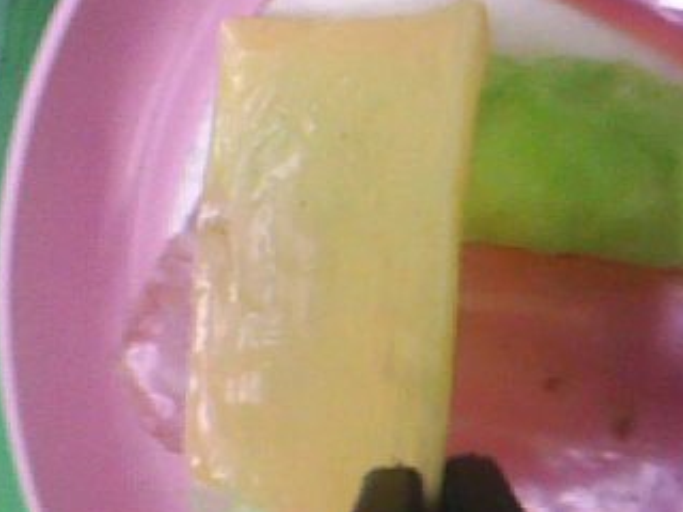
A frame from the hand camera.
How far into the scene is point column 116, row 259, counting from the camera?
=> I'd say 8.4 in.
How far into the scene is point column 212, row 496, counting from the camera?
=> I'd say 7.6 in.
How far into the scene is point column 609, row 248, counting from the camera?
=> I'd say 5.7 in.
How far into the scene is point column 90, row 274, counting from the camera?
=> I'd say 8.3 in.
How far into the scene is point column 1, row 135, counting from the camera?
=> I'd say 9.6 in.
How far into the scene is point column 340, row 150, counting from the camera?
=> I'd say 5.7 in.
